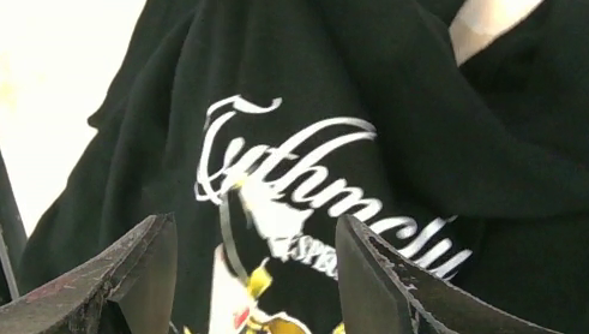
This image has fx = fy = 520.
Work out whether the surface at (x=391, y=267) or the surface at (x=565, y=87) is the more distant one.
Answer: The surface at (x=565, y=87).
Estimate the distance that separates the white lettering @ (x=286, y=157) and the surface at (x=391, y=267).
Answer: Around 10.8 centimeters.
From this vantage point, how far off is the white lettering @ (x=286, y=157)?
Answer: Around 20.7 centimeters.
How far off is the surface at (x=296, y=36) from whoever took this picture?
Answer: Around 20.9 centimeters.
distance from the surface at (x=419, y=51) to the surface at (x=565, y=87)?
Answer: Around 5.8 centimeters.
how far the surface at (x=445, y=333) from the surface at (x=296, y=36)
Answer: Around 15.9 centimeters.
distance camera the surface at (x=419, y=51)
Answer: Around 20.6 centimeters.
